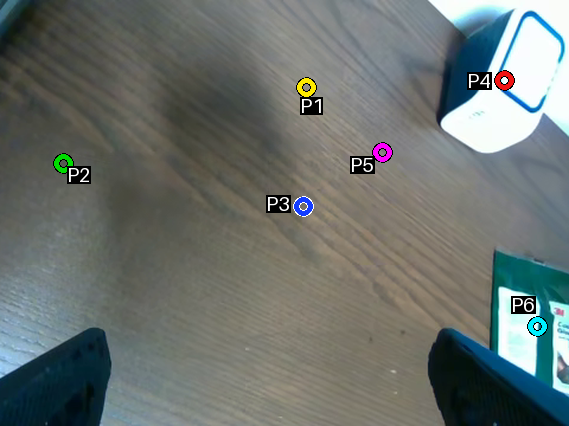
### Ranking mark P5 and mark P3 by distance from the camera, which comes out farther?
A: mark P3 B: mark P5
B: mark P5

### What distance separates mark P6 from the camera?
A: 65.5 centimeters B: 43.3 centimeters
B: 43.3 centimeters

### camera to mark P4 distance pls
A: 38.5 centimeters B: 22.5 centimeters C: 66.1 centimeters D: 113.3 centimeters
A: 38.5 centimeters

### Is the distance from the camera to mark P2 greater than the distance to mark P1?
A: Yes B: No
B: No

